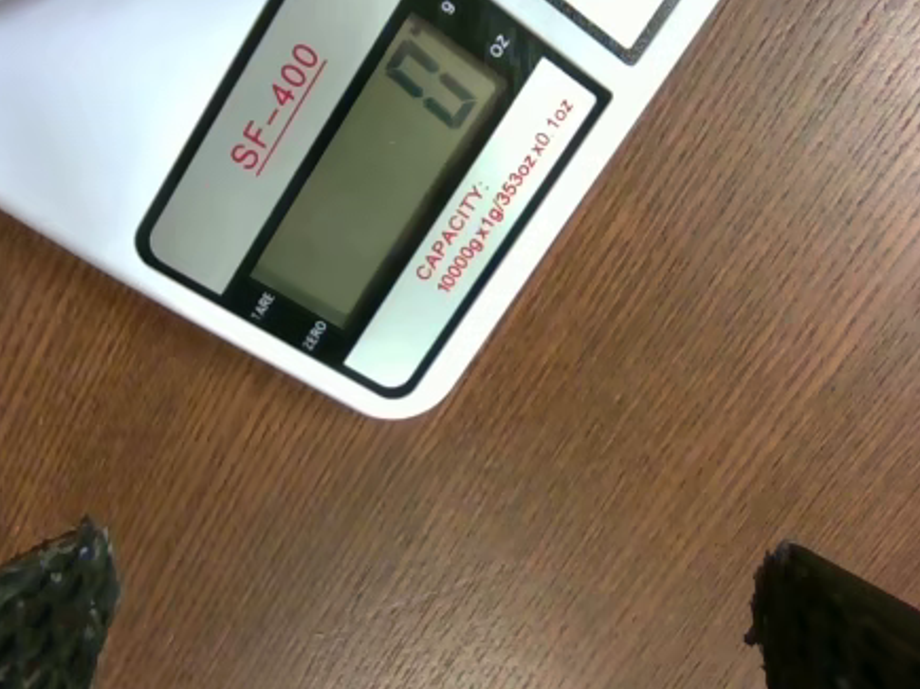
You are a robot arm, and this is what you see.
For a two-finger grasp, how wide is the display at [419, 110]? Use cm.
2.0 cm

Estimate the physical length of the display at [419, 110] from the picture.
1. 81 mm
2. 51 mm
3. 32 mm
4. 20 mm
2

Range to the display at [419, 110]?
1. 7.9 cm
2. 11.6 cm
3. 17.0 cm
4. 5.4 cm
2

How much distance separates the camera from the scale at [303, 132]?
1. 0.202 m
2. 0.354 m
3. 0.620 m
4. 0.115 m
4

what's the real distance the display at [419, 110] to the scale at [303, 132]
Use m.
0.020 m

